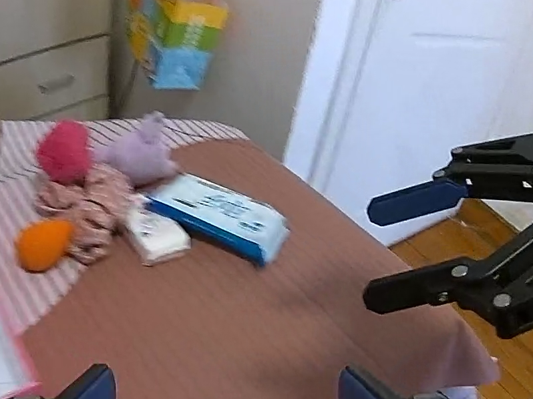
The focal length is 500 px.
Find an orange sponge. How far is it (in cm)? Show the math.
Location: (43, 241)
Opposite edges: (44, 220), (44, 270)
Span in pixels = 270 - 220 = 50 px
True span ~ 4.2 cm
Distance from the camera = focal length * true span / span in pixels = 500 * 4.2 / 50 = 42.0 cm
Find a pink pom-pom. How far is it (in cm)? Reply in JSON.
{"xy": [62, 154], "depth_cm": 42.6}
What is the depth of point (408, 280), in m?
0.21
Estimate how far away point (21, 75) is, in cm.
111.9
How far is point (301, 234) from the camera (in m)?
0.51
